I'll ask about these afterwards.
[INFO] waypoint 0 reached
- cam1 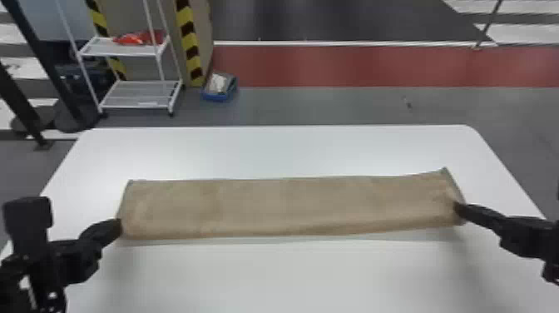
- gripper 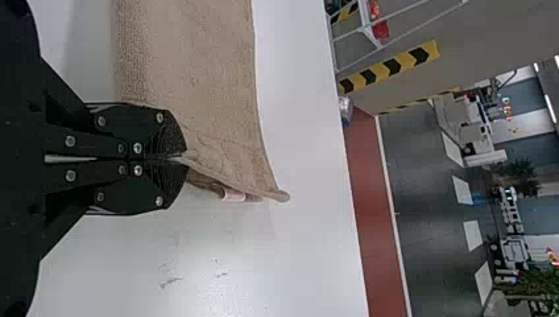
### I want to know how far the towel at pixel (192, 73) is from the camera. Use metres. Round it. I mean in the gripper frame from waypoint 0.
About 0.3 metres

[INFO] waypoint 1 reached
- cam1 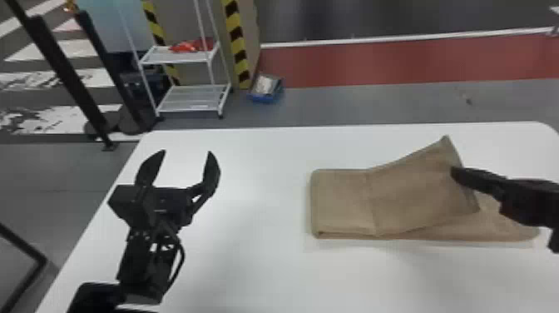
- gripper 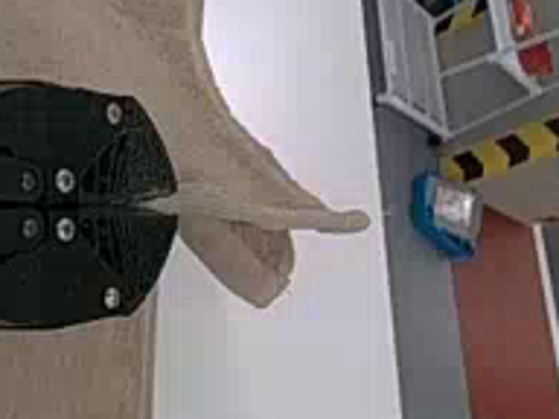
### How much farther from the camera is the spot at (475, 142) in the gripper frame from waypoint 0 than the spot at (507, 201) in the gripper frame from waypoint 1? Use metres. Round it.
5.1 metres

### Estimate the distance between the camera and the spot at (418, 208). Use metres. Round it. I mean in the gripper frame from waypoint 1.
About 2.1 metres

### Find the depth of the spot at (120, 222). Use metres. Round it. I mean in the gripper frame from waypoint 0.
About 0.2 metres

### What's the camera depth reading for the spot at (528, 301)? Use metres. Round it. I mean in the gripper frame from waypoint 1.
About 2.7 metres

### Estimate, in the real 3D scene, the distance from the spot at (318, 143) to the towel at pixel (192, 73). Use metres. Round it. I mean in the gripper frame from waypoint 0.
About 0.2 metres

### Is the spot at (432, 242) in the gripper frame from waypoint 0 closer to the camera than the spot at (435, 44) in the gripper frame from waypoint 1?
No

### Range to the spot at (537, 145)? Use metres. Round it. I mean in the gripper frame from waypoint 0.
About 9.9 metres

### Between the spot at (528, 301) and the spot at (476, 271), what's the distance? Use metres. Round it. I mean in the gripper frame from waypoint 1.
About 0.4 metres

